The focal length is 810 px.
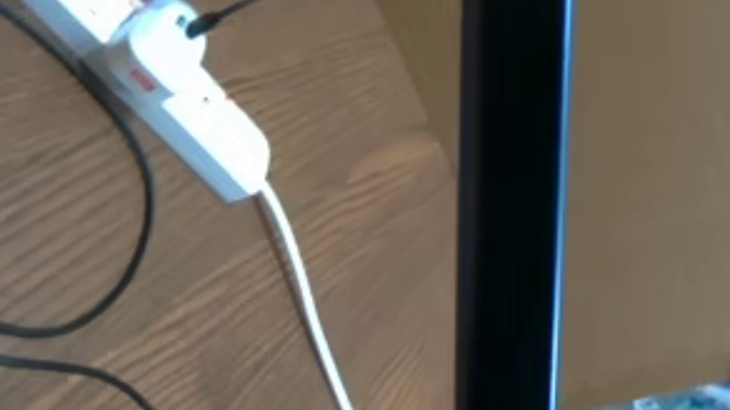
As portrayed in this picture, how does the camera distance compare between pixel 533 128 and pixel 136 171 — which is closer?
pixel 533 128

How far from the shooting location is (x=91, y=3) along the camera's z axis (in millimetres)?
529

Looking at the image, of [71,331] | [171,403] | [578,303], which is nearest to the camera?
[71,331]

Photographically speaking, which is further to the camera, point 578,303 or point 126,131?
point 578,303

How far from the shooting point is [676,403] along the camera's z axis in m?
1.017

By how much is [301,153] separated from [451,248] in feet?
0.904

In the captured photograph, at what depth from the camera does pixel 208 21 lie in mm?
560

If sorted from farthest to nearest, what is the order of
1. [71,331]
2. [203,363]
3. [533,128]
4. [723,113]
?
1. [723,113]
2. [203,363]
3. [71,331]
4. [533,128]

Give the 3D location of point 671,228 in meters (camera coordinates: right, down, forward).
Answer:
(0.365, 0.028, 0.931)

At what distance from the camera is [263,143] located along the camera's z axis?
0.644 metres

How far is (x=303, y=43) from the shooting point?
79.7 centimetres

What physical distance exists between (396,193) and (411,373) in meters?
0.195

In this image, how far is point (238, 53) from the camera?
70.3 cm

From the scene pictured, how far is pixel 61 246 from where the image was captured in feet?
1.608

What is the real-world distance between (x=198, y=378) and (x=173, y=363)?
0.076 ft

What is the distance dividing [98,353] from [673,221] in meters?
0.682

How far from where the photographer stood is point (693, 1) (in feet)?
2.776

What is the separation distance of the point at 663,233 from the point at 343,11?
451 mm

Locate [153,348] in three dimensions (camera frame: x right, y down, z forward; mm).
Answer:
(-129, 90, 522)

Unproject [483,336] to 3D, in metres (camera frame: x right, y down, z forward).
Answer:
(0.010, 0.011, 0.067)

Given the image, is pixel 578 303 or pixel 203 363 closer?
pixel 203 363

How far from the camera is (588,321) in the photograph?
1.009 meters

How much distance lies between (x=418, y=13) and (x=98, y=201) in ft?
1.785
